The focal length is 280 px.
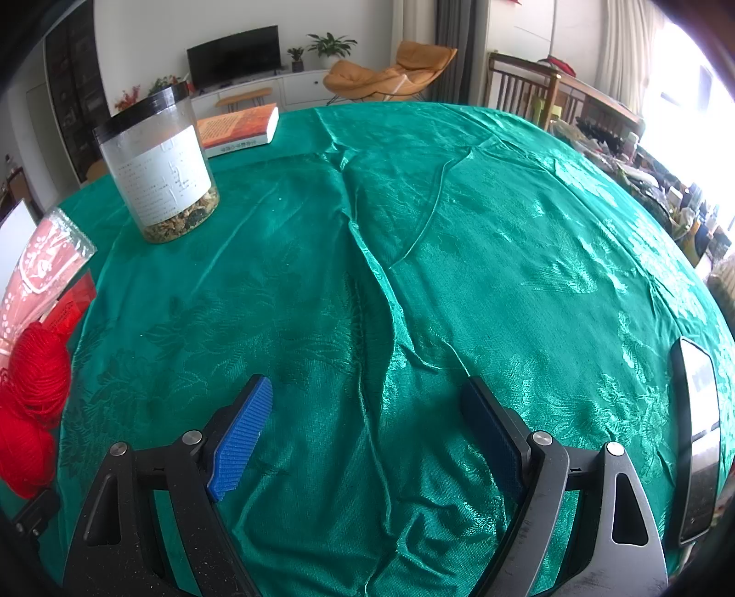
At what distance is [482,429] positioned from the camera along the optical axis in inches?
3.46

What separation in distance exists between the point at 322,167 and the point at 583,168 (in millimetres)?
381

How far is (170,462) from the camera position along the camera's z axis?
5.5 centimetres

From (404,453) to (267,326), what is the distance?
87 mm

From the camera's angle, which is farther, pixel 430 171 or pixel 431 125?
pixel 431 125

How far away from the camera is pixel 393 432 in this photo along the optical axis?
0.104m

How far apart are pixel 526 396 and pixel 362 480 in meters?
0.081

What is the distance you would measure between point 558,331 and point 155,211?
281mm

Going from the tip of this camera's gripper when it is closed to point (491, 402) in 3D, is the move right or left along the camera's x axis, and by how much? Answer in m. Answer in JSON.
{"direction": "right", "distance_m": 0.044}

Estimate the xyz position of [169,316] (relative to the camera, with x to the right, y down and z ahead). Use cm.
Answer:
(-11.6, 0.7, 14.1)

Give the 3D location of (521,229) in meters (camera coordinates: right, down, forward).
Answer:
(0.120, -0.056, 0.187)

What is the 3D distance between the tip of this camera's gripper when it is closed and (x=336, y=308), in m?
0.039

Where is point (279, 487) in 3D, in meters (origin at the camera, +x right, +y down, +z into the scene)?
(-0.033, 0.071, 0.090)

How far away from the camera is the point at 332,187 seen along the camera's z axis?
217mm

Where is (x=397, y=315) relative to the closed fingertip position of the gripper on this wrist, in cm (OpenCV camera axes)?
(1.5, -3.1, 0.3)

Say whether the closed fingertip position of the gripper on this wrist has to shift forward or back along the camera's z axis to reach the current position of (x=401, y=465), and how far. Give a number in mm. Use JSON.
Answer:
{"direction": "back", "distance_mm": 33}

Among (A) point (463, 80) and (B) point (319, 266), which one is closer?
(B) point (319, 266)

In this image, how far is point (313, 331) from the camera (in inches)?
5.26

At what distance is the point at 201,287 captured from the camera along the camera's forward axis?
154mm

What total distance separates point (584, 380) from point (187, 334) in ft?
0.707

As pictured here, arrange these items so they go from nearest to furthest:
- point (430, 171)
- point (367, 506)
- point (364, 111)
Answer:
point (367, 506)
point (430, 171)
point (364, 111)

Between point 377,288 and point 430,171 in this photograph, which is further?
point 430,171

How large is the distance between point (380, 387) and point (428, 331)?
0.124ft

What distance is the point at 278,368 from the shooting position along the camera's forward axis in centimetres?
12.2

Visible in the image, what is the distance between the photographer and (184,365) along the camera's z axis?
121 millimetres

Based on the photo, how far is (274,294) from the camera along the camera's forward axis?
149mm

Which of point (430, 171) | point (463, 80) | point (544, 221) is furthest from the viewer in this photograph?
point (463, 80)
